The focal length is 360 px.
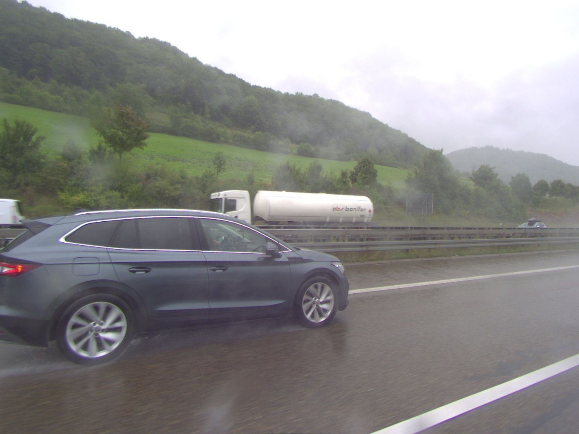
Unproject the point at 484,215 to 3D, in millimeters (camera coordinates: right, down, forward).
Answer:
(32275, -180, 58672)

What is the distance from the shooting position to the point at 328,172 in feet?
145

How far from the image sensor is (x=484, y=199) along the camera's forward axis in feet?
204

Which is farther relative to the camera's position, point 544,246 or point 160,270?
point 544,246

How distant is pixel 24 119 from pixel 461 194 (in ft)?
190

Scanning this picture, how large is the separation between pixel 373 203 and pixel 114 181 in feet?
72.4

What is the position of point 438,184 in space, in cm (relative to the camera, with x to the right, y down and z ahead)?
(2391, -496, 5692)

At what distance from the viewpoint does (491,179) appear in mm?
63328

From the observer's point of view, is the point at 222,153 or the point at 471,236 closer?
the point at 471,236

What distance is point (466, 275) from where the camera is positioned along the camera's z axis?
9.69 m

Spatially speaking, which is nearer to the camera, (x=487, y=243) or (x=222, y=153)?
(x=487, y=243)

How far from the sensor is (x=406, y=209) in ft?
165

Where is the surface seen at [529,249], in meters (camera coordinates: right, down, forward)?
(12.49, 1.60, 18.34)

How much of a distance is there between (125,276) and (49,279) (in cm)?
67

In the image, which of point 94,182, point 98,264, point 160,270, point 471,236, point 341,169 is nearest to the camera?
point 98,264

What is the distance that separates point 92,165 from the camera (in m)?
30.9

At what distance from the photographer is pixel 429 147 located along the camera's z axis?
5874 centimetres

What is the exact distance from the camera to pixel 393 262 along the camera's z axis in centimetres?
1375

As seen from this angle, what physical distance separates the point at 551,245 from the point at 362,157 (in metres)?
32.7

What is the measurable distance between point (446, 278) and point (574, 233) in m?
18.5

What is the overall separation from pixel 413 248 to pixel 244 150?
12.9 m

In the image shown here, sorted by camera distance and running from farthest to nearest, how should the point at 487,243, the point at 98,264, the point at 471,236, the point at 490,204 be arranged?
1. the point at 490,204
2. the point at 487,243
3. the point at 471,236
4. the point at 98,264

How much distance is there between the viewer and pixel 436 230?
15.2m
